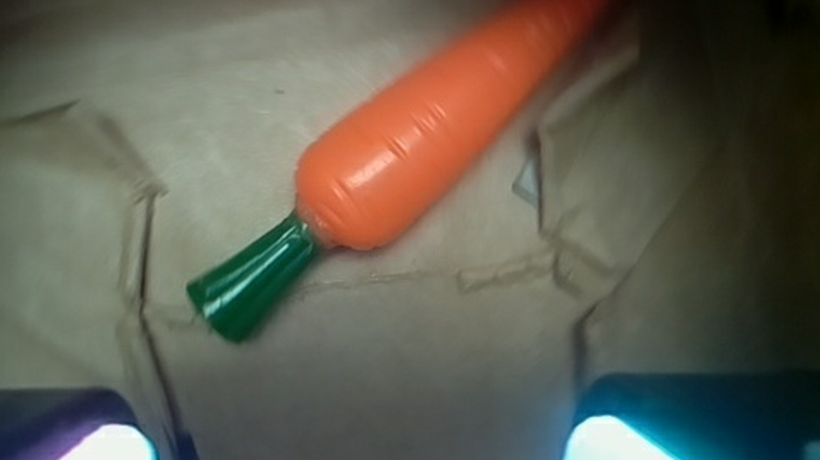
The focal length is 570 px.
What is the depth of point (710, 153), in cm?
14.4
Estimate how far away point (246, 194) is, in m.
0.138
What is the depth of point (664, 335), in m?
0.144
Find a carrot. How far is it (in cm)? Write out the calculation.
Location: (391, 158)
Edges: (376, 97), (451, 186)
Size in pixels = sqrt((451 - 376)**2 + (186 - 97)**2) = 116 px
Physical size ~ 2.7 cm
Depth = focal length * physical size / size in pixels = 570 * 2.7 / 116 = 13.3 cm
